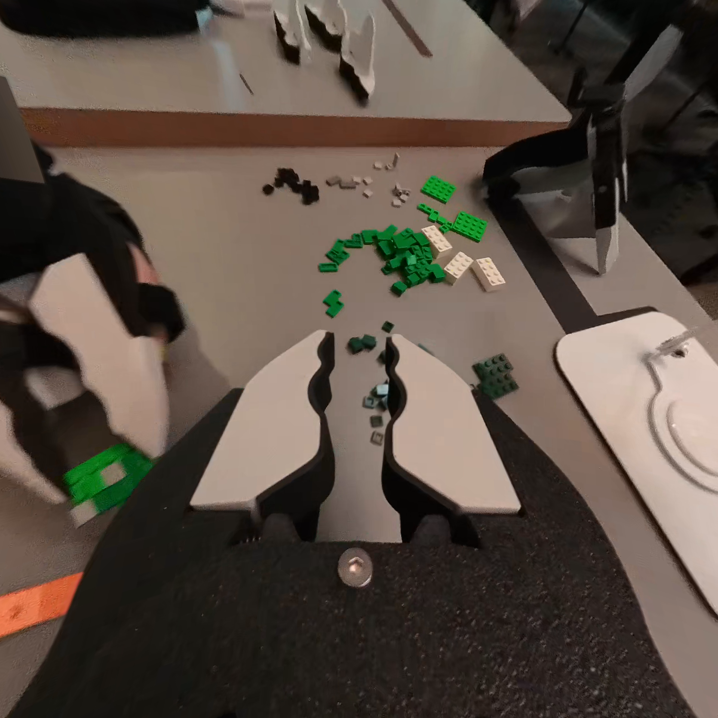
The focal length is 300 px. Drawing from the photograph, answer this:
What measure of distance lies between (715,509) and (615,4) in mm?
5166

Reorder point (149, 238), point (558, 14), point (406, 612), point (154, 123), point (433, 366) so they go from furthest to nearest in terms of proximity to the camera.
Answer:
point (558, 14)
point (154, 123)
point (149, 238)
point (433, 366)
point (406, 612)

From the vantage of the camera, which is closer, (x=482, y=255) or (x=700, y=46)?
(x=482, y=255)

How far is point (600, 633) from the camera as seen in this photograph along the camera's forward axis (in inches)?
1.80

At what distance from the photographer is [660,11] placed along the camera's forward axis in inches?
44.66

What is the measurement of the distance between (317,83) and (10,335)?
38.6cm

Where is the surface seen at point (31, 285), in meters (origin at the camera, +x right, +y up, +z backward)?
(-0.152, 0.034, -0.140)

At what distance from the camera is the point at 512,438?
78mm

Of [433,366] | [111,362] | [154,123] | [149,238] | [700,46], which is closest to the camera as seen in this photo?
[433,366]

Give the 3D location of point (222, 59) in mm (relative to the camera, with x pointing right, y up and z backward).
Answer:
(-152, 332, -334)

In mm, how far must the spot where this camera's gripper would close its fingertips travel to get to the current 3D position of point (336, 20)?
470

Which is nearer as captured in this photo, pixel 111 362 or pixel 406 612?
pixel 406 612

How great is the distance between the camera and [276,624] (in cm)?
4.3

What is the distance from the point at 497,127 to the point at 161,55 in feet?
1.283

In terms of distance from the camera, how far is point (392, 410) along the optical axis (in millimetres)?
110

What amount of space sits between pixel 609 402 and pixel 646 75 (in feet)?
7.537

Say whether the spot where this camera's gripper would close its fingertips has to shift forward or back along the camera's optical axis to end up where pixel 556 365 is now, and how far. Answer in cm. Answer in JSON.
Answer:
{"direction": "forward", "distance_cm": 12.1}

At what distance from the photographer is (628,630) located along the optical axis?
0.152 ft

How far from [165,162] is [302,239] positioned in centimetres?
15.8

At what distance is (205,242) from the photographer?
0.851 feet

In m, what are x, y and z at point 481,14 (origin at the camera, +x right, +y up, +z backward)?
(0.884, 2.488, -2.175)

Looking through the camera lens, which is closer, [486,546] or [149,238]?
[486,546]

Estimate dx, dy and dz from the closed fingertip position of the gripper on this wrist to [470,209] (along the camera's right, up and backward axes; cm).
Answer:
(12.5, 15.9, -19.5)

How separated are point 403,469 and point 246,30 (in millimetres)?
546

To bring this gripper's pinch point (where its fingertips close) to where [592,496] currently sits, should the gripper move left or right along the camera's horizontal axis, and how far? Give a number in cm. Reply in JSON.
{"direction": "right", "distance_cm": 17.0}

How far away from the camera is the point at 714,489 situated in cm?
22.7

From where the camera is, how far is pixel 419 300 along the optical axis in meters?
0.271
